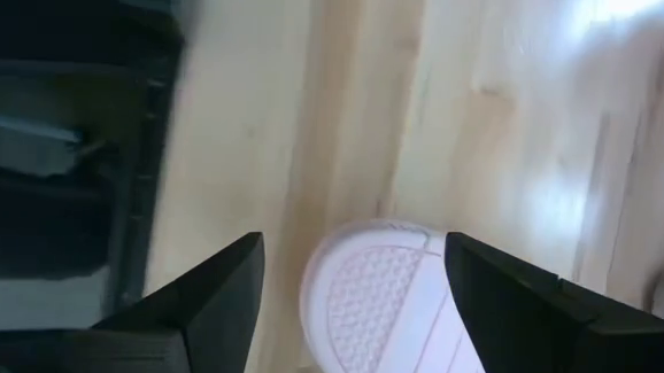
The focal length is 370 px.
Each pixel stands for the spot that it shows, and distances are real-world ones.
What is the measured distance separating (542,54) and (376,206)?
17.2 centimetres

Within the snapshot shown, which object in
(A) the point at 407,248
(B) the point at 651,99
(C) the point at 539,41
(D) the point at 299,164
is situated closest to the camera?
(A) the point at 407,248

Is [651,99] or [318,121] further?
[651,99]

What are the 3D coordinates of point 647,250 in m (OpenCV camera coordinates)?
(0.273, 0.056, 0.324)

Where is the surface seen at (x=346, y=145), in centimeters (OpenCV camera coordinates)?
(0.9, -2.5, 23.1)

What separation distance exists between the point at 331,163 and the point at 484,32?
5.65 inches

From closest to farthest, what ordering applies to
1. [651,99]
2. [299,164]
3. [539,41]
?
[299,164] < [539,41] < [651,99]

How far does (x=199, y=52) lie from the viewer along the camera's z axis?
201mm

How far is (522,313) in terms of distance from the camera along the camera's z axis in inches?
2.82

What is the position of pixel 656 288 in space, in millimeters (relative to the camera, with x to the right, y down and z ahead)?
(286, 90, 330)

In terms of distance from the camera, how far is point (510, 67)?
0.267 meters

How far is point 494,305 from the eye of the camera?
0.081m

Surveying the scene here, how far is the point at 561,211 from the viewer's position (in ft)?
0.952

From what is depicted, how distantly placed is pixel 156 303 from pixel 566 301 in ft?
0.238

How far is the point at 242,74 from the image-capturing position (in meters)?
0.209

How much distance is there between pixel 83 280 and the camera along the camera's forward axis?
0.621 ft

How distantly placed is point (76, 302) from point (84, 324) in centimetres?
1.2

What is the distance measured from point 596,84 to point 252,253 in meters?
0.320

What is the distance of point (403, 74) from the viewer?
0.241 metres

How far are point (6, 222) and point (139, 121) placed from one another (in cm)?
7.8

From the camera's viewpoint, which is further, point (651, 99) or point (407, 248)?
point (651, 99)

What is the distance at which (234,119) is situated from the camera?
0.686 feet

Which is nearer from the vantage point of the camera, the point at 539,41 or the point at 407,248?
the point at 407,248
